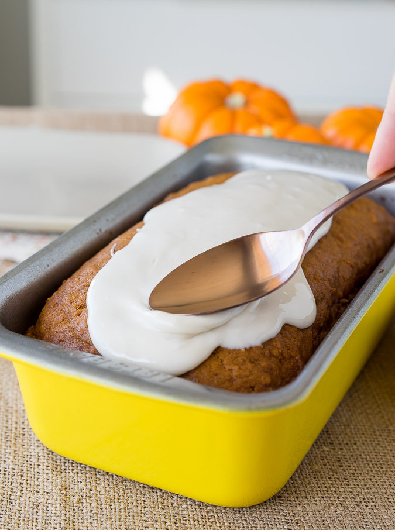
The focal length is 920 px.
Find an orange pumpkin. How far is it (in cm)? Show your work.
Location: (222, 110)
Edge pixels: (160, 120), (285, 99)
Size in pixels = √((285 - 160)² + (120 - 99)²) = 127 px
Real size ≈ 8.5 cm
Depth = focal length × real size / size in pixels = 920 × 8.5 / 127 = 61.6 cm
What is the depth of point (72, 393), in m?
0.335
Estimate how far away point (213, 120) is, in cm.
59.8
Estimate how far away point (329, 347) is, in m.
0.334
